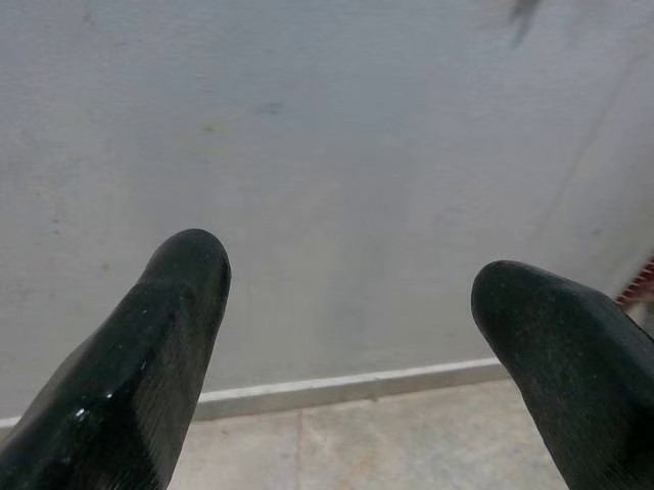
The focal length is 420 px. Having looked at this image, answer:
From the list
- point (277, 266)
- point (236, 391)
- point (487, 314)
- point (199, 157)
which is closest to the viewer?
point (487, 314)

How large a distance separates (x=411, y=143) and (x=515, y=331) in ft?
1.707

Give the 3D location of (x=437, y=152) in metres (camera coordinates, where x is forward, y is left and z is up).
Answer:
(0.596, -0.158, 0.130)

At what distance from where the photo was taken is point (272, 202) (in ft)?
1.915

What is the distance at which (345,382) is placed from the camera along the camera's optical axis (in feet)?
2.874

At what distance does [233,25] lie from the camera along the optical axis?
0.445 m

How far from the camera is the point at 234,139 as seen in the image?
51.9cm

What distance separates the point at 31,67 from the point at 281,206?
318mm

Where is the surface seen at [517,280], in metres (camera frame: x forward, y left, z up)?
(0.090, -0.041, -0.008)

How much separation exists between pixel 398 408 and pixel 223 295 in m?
0.919

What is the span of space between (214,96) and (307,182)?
164mm

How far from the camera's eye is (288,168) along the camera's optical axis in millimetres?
559

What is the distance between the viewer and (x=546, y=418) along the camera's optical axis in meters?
0.078

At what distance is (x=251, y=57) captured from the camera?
0.468 meters

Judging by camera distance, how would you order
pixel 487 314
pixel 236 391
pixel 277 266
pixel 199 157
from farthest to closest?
1. pixel 236 391
2. pixel 277 266
3. pixel 199 157
4. pixel 487 314

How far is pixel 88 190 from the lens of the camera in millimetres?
516

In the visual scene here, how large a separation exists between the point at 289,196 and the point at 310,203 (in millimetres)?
33

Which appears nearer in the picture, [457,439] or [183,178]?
[183,178]

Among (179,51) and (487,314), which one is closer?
(487,314)

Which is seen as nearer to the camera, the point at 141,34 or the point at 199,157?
the point at 141,34

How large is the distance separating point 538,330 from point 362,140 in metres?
0.503

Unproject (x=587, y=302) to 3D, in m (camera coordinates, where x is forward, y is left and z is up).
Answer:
(0.073, -0.046, -0.011)

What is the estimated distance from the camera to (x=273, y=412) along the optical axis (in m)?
0.879
